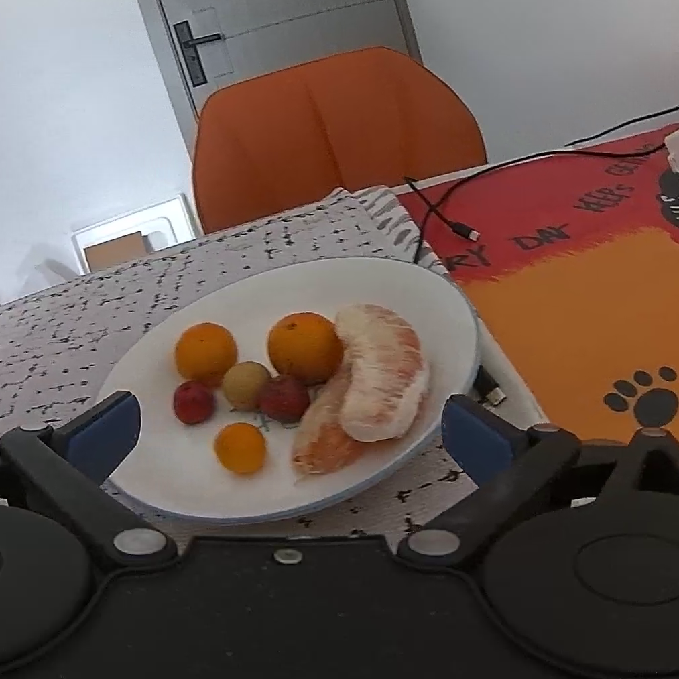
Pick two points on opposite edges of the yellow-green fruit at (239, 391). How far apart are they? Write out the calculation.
True size ≈ 2.8 cm
Endpoints: (232, 408), (254, 362)
Size in pixels = √((254 - 232)² + (408 - 362)²) = 51 px
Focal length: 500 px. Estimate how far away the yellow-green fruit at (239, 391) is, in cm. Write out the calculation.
Depth = focal length × true size / size in pixels = 500 × 2.8 / 51 = 27.5 cm
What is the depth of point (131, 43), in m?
1.553
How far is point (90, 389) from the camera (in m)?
0.347
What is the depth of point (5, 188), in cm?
171.3
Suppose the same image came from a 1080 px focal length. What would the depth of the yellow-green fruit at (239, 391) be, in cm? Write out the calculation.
Depth = focal length × true size / size in pixels = 1080 × 2.8 / 51 = 59.3 cm
